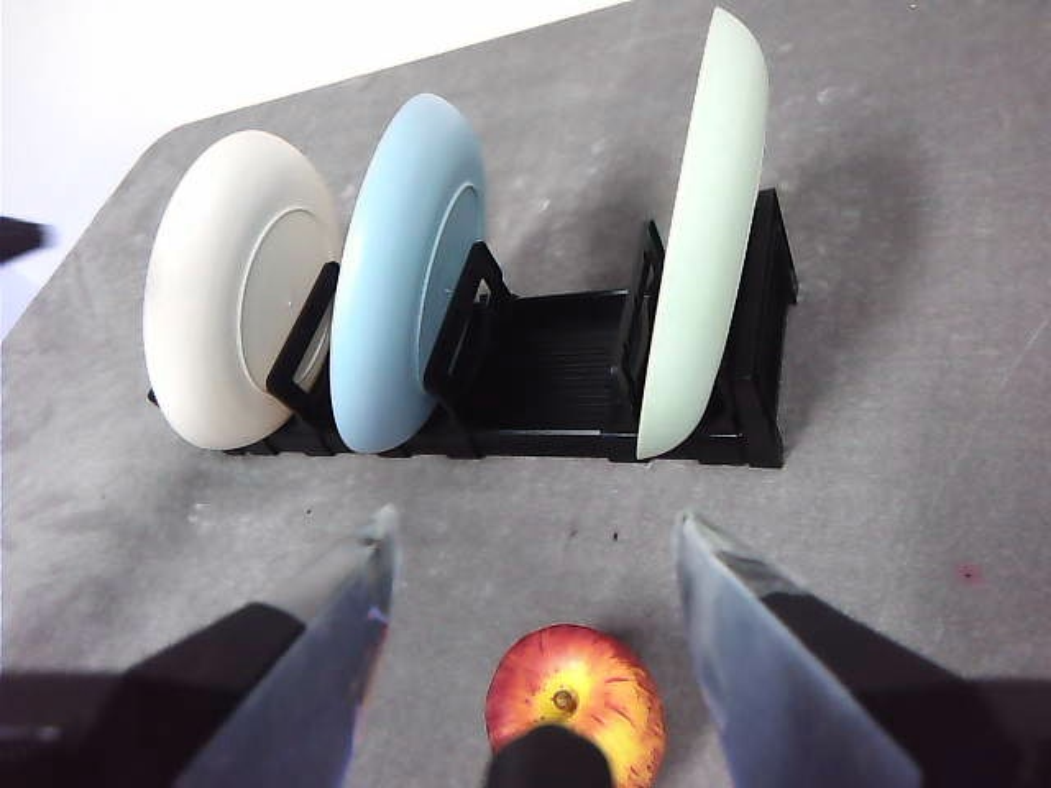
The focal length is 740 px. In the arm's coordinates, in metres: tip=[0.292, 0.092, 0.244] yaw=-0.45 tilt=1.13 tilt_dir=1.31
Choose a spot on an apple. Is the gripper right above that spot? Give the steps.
Apple: pixel (578, 698)
Where the gripper would land: below the image
Error right in the image ≈ -0.050 m
Error up in the image ≈ 0.034 m
Image right, in the arm's axes = (cos(yaw), sin(yaw)) = (cos(-0.45), sin(-0.45)) = (0.900, -0.435)
Image up, in the arm's axes = (-sin(yaw), cos(yaw)) = (0.435, 0.900)
Move = error right × image right + error up × image up = -0.050 × (0.900, -0.435) + 0.034 × (0.435, 0.900) = (-0.030, 0.052) m
Goal = tip + move = (0.292, 0.092) + (-0.030, 0.052) = (0.262, 0.144) m
Length of the move = √((-0.030)² + 0.052²) = 0.060 m
Lined up (within 0.02 m)? 0.060 ≥ 0.02, so no
